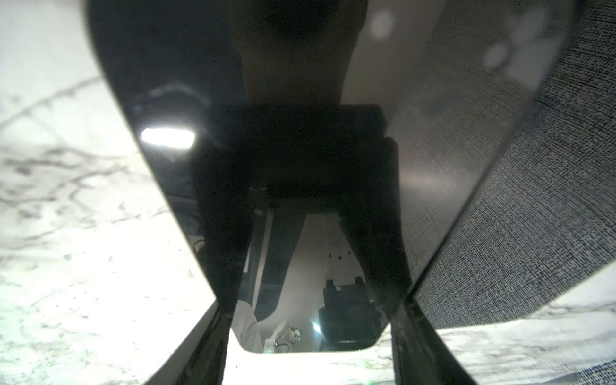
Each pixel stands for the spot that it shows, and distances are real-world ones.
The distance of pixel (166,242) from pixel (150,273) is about 0.020 metres.
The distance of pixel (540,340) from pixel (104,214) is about 0.283 metres.
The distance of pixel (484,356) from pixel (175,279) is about 0.251 metres.
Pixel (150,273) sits 0.080 metres from the camera.
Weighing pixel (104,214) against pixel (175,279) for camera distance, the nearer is pixel (104,214).
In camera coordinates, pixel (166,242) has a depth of 0.070 metres.
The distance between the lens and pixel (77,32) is 0.037 metres.
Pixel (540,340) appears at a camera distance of 0.166 metres.
